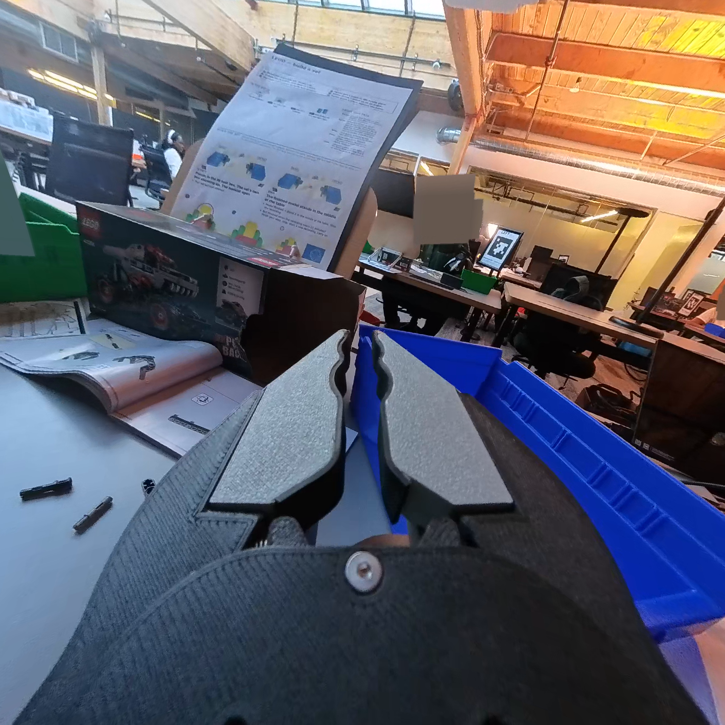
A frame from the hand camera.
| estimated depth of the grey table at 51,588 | 0.163m |
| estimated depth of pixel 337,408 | 0.089m |
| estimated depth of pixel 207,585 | 0.048m |
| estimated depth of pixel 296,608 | 0.045m |
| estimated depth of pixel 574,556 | 0.056m |
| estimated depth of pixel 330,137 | 0.493m |
